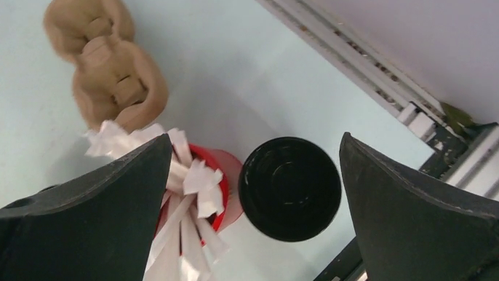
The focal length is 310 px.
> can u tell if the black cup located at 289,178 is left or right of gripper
right
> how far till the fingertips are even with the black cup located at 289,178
81 millimetres
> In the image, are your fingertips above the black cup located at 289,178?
yes
